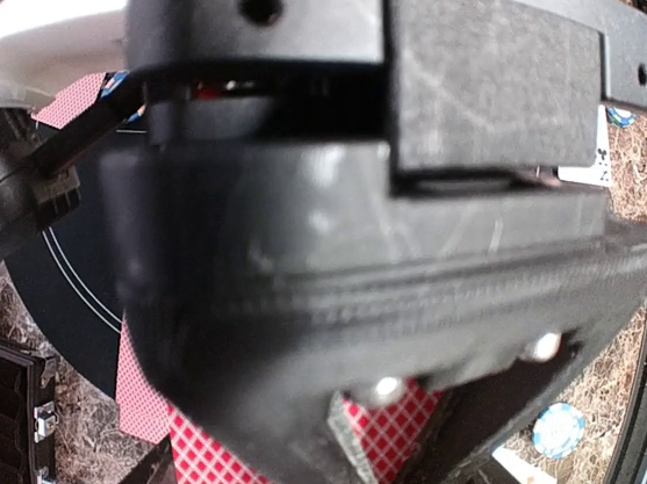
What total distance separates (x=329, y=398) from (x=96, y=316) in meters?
0.254

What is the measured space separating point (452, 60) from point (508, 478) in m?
0.075

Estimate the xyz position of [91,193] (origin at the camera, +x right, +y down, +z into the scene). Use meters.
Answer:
(-0.161, -0.034, 0.243)

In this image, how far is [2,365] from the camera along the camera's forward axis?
8.18 inches

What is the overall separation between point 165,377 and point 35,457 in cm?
28.5

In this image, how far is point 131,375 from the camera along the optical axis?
0.228m

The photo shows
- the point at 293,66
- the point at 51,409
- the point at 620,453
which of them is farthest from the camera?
the point at 620,453

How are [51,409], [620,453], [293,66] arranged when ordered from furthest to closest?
[620,453]
[51,409]
[293,66]

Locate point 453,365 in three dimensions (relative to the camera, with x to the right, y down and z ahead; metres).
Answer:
(0.013, 0.012, 0.036)

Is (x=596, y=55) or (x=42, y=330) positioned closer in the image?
(x=596, y=55)

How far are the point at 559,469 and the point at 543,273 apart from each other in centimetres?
31.9

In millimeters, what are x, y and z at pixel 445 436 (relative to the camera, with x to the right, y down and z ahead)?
(22, 35, 64)

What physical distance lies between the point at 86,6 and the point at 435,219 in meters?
0.050

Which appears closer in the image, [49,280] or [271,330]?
[271,330]

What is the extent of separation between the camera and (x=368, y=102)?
0.030 m

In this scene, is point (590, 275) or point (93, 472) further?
point (93, 472)

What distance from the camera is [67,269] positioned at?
0.237 m

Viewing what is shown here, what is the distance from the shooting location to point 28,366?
0.653 feet

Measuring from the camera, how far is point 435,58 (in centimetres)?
2.7

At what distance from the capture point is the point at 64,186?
0.068m

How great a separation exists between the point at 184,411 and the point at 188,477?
0.061m

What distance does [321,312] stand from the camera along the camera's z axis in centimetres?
2.7

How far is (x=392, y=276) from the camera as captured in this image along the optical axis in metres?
0.028
